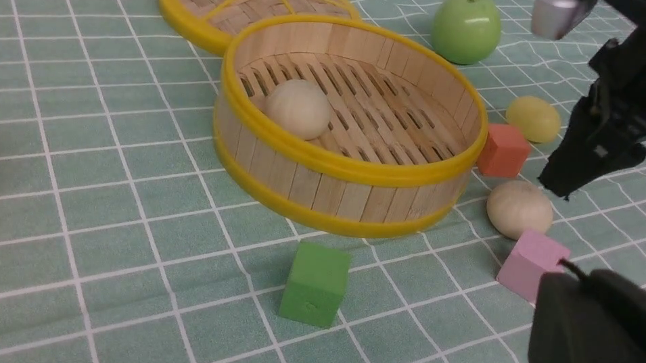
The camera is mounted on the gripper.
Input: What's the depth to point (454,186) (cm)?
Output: About 46.0cm.
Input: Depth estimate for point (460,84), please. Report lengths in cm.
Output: About 52.8cm.
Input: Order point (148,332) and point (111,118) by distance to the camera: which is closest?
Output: Point (148,332).
